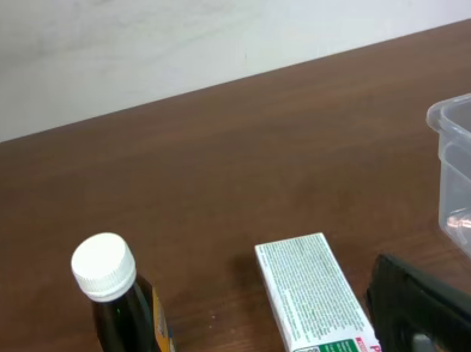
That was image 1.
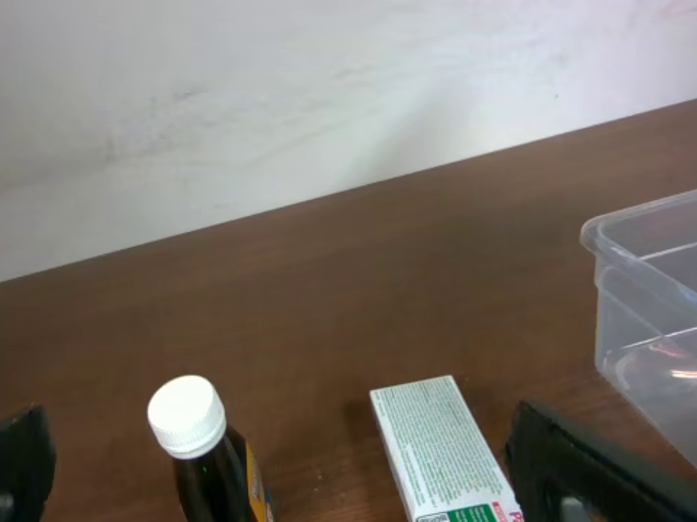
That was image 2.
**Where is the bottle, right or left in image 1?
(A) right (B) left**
(B)

